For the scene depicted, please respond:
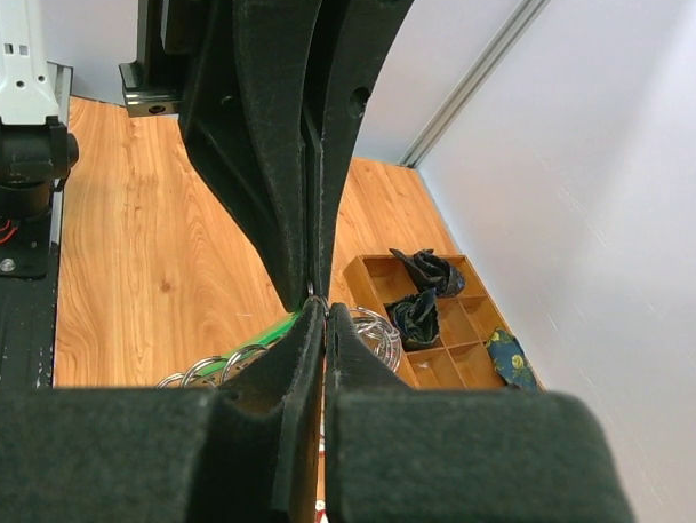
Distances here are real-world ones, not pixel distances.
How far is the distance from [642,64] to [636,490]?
2.121 ft

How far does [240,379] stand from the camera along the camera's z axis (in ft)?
0.276

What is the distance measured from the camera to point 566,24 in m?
0.787

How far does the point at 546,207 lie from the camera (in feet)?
2.636

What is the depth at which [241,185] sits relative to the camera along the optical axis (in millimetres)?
167

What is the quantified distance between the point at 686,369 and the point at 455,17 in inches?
27.47

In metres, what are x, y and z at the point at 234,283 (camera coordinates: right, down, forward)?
(-0.156, 0.030, 0.614)

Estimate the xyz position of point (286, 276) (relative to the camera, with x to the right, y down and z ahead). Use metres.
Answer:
(-0.022, 0.005, 0.162)

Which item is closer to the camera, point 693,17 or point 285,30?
point 285,30

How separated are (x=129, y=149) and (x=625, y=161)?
0.771m

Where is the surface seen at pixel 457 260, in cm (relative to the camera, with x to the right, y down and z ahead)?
(20.6, -0.3, 83.7)

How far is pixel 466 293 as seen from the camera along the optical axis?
2.638 ft

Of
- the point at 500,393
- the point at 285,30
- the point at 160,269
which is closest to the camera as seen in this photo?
the point at 500,393

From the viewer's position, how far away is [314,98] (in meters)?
0.133

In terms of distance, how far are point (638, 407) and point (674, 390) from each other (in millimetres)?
59

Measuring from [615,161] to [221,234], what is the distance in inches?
24.83

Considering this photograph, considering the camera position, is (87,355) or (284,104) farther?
(87,355)

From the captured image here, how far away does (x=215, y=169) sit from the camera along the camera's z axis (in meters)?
0.171

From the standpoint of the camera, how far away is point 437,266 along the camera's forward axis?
29.03 inches

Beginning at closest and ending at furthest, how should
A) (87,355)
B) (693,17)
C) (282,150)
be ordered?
(282,150), (87,355), (693,17)

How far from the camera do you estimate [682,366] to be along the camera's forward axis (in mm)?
621

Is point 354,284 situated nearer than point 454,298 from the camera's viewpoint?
Yes

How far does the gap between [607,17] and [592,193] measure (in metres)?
0.294
